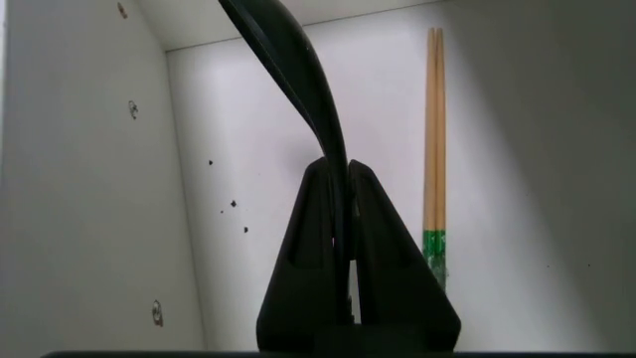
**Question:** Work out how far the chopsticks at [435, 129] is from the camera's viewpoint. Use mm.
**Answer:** 217 mm

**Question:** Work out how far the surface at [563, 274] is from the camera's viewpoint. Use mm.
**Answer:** 186 mm

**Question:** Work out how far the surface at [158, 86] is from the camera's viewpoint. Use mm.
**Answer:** 212 mm

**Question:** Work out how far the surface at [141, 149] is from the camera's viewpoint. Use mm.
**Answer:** 165 mm

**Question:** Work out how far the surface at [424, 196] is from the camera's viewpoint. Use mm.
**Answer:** 204 mm

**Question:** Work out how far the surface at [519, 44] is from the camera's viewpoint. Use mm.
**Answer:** 234 mm

